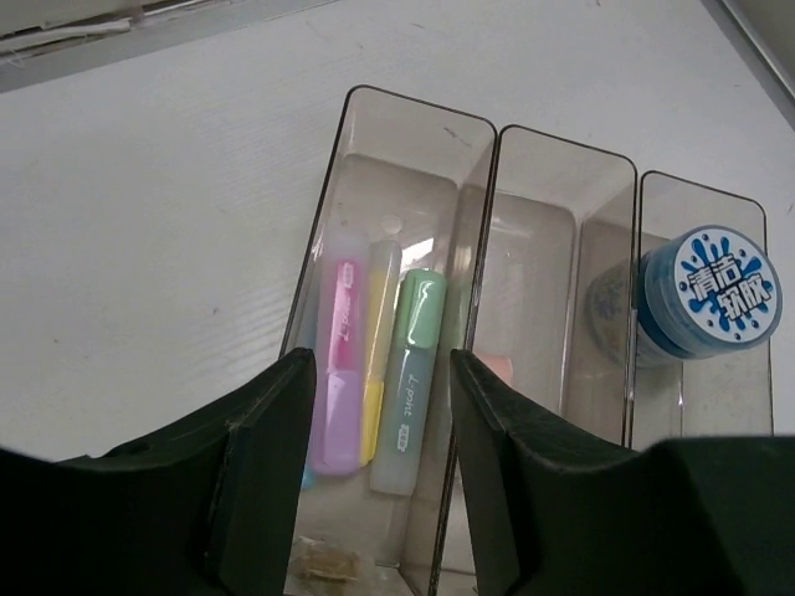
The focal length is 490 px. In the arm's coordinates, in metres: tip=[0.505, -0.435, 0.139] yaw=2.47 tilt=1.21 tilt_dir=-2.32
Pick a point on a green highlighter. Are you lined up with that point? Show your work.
Green highlighter: pixel (420, 303)
Going straight down, the gripper lands at: (353, 393)
Error right in the image ≈ 0.033 m
Error up in the image ≈ 0.048 m
Image right, in the arm's axes = (cos(yaw), sin(yaw)) = (cos(2.47), sin(2.47)) = (-0.783, 0.622)
Image up, in the arm's axes = (-sin(yaw), cos(yaw)) = (-0.622, -0.783)
Move = error right × image right + error up × image up = 0.033 × (-0.783, 0.622) + 0.048 × (-0.622, -0.783) = (-0.056, -0.017) m
New position = tip + move = (0.505, -0.435) + (-0.056, -0.017) = (0.449, -0.452) m
Distance to move = √((-0.056)² + (-0.017)²) = 0.059 m
Lined up (within 0.02 m)? 0.059 ≥ 0.02, so no
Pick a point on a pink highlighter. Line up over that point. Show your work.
Pink highlighter: pixel (336, 440)
Going straight down, the gripper lands at: (353, 393)
Error right in the image ≈ -0.008 m
Error up in the image ≈ -0.020 m
Image right, in the arm's axes = (cos(yaw), sin(yaw)) = (cos(2.47), sin(2.47)) = (-0.783, 0.622)
Image up, in the arm's axes = (-sin(yaw), cos(yaw)) = (-0.622, -0.783)
Move = error right × image right + error up × image up = -0.008 × (-0.783, 0.622) + (-0.020) × (-0.622, -0.783) = (0.019, 0.011) m
New position = tip + move = (0.505, -0.435) + (0.019, 0.011) = (0.524, -0.424) m
Distance to move = √(0.019² + 0.011²) = 0.022 m
Lined up before moving (within 0.02 m)? 0.022 ≥ 0.02, so no
